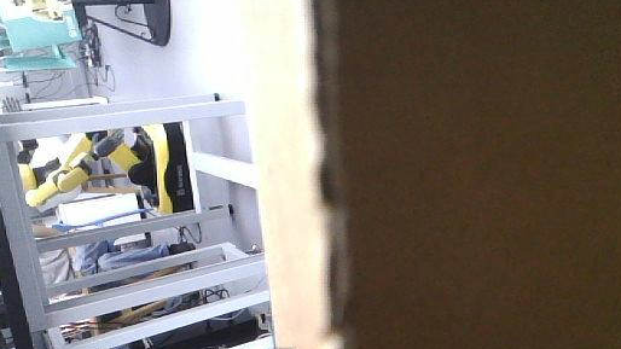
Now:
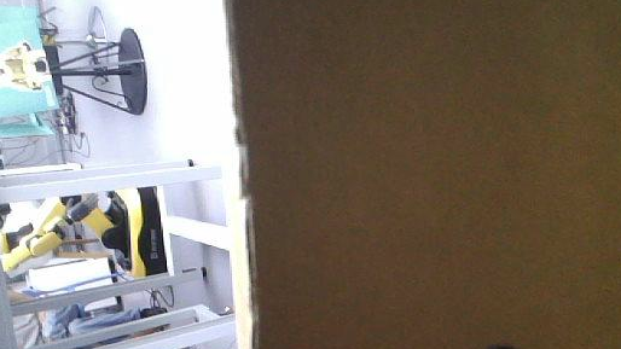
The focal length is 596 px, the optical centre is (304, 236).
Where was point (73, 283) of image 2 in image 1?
[101, 218]
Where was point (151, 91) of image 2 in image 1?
[176, 20]
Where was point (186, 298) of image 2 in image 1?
[213, 235]
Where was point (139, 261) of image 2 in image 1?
[166, 197]
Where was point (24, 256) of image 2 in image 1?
[52, 192]
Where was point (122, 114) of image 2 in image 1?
[146, 45]
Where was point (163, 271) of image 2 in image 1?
[190, 208]
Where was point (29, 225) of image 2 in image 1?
[56, 160]
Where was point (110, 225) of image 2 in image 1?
[136, 160]
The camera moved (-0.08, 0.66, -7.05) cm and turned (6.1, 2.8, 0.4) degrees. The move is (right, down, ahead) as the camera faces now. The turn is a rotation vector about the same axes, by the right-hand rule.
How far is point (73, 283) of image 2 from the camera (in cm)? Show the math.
Same point in image 1: (101, 218)
Lens distortion: small
Without the rotation = (101, 218) rotated by (-6.1, -2.8, -0.4) degrees = (67, 283)
Shift in x = 67 - 73 = -6 px, too small to triangulate
Depth ≈ 386.9 cm
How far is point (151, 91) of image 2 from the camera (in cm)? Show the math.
Same point in image 1: (176, 20)
Lens distortion: small
Without the rotation = (176, 20) rotated by (-6.1, -2.8, -0.4) degrees = (149, 88)
Shift in y = 88 - 91 = -3 px, too small to triangulate
Depth ≈ 328.6 cm
